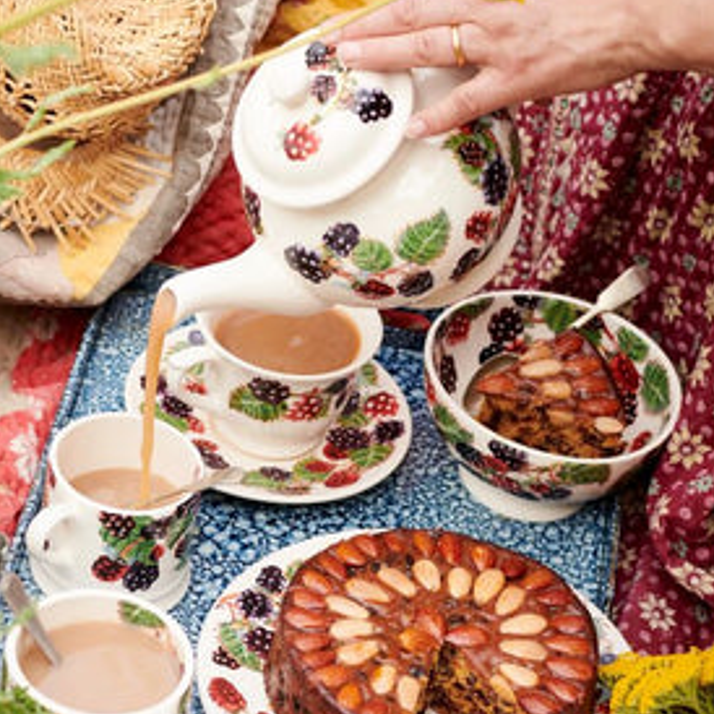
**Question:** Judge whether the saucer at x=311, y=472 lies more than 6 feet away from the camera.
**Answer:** No

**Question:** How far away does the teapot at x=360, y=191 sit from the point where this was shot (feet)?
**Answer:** Roughly 4.0 feet

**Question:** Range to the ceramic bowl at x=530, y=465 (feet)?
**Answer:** Roughly 4.5 feet

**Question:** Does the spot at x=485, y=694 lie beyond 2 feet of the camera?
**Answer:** Yes

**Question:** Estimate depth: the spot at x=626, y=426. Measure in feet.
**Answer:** Roughly 4.6 feet

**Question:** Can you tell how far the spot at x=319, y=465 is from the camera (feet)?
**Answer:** Roughly 4.6 feet

